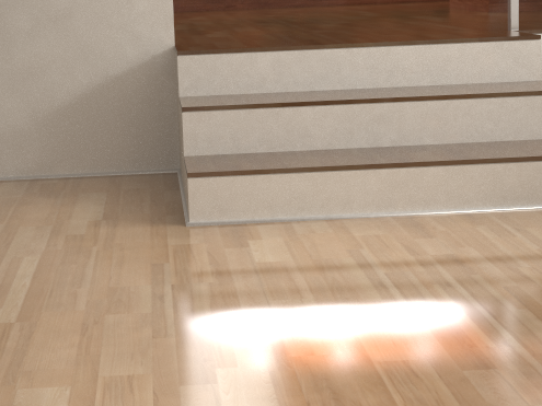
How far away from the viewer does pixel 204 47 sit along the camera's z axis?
319cm

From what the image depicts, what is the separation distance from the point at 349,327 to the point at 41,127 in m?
1.76

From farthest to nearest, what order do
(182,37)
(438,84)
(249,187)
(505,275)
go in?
1. (182,37)
2. (438,84)
3. (249,187)
4. (505,275)

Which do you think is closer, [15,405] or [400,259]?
[15,405]

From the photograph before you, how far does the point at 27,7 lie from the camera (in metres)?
3.22

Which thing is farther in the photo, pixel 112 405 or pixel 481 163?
pixel 481 163

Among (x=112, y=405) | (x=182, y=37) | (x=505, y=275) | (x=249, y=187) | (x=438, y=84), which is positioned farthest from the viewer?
(x=182, y=37)

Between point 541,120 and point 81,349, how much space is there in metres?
1.76

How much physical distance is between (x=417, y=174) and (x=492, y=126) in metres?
0.40

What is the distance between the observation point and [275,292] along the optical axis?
2.15 metres

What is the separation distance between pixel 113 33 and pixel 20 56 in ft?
1.10

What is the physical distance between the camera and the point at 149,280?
2.24m

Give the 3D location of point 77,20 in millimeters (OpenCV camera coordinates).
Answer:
(-675, -636, 3258)

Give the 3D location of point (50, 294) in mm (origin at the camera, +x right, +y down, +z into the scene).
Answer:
(-493, 205, 2152)

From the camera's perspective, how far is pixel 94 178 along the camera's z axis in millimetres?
3338

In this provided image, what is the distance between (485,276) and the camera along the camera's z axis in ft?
7.35

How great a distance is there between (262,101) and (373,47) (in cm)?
46

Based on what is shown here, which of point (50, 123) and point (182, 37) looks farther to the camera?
point (182, 37)

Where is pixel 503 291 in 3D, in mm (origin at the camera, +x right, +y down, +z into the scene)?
(490, 183, 2140)

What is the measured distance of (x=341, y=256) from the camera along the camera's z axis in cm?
240

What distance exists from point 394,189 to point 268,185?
356 mm

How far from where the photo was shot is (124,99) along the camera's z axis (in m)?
3.34

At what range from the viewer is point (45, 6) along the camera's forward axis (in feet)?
10.6
